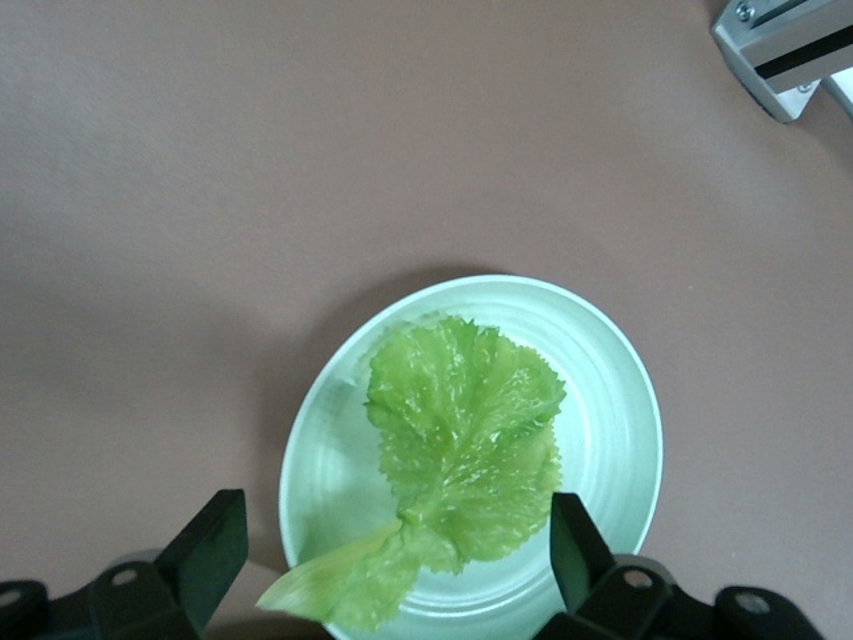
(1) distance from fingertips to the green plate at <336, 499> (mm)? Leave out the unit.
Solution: 90
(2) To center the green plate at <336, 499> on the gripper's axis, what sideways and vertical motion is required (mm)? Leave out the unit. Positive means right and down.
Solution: [-35, 27]
